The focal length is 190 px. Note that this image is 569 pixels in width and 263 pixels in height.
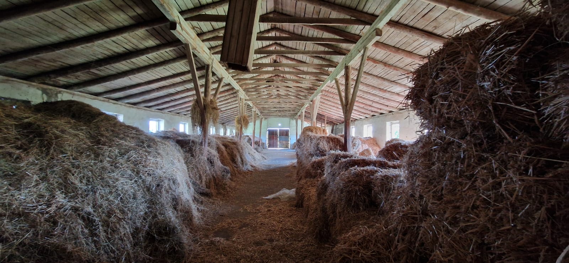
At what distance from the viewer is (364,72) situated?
6031mm

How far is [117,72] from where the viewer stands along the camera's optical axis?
4969mm

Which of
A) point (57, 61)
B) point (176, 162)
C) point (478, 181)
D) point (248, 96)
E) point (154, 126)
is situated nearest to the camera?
point (478, 181)

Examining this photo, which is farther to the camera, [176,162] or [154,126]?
[154,126]

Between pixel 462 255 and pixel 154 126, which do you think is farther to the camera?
pixel 154 126

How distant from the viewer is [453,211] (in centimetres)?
99

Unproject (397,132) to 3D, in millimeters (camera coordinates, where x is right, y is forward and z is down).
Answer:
(5568, 9359, 70)

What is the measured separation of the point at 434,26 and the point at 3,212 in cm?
529

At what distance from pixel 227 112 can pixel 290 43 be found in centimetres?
1056

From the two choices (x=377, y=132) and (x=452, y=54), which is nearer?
(x=452, y=54)

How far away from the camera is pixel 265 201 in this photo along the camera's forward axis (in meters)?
3.97

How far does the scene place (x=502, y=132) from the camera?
0.84 m

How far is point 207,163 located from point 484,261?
477 centimetres

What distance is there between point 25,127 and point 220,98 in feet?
28.1

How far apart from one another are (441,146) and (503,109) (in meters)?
0.36

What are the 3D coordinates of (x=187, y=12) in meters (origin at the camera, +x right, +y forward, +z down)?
(-1.73, 3.39, -2.11)

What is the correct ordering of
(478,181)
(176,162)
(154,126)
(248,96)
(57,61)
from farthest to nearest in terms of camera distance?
(248,96) → (154,126) → (57,61) → (176,162) → (478,181)

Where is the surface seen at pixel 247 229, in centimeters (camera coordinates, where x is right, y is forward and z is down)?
(-55, 279, 144)

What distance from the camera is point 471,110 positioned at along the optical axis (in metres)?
0.96

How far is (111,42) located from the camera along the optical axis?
374 cm

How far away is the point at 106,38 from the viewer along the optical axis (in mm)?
3365

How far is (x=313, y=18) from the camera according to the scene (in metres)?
3.44

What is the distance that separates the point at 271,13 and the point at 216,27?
131 cm
